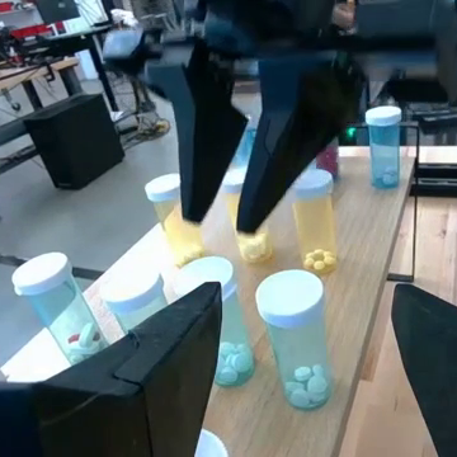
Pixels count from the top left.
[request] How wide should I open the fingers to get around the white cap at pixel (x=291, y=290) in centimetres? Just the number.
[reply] 2.5
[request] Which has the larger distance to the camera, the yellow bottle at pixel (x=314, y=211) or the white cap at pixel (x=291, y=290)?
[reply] yellow bottle
